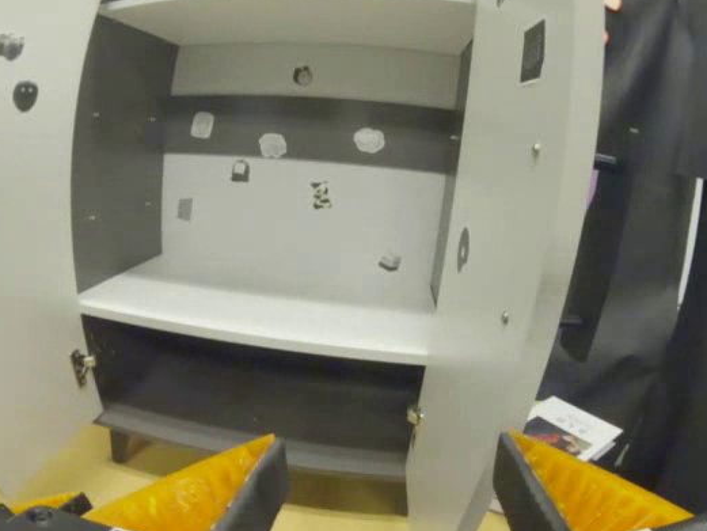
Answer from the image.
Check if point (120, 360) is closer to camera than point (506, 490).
No.
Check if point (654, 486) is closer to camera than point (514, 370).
No.
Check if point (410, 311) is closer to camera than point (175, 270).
Yes.
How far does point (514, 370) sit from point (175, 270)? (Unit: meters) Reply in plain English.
My estimate is 0.721m.
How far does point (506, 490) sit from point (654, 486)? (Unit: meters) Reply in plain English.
That's roughly 1.120m.
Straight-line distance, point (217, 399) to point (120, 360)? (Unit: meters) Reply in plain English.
It's about 0.179m.
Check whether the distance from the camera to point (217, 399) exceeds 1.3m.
No.
